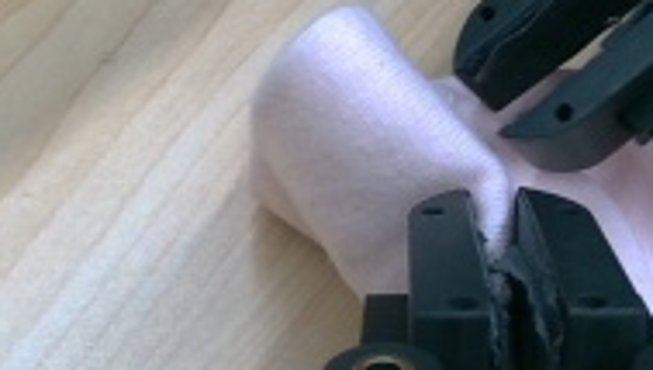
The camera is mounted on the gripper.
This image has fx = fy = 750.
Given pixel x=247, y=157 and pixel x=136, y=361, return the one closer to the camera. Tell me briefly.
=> Of pixel x=247, y=157 and pixel x=136, y=361, the one in front from the camera's view is pixel x=136, y=361.
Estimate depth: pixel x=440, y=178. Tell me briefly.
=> Pixel x=440, y=178 sits 9.9 centimeters from the camera.
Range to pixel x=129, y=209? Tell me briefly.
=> Pixel x=129, y=209 has a depth from the camera of 15.6 centimeters.
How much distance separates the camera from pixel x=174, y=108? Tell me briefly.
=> Along the camera's viewing axis, pixel x=174, y=108 is 17.5 centimeters out.
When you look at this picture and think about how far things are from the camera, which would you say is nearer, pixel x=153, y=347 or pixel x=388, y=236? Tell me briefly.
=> Between pixel x=153, y=347 and pixel x=388, y=236, the one more in the foreground is pixel x=388, y=236.
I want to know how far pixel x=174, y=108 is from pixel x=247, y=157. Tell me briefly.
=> In the real scene, pixel x=174, y=108 and pixel x=247, y=157 are separated by 2.1 centimeters, point to point.
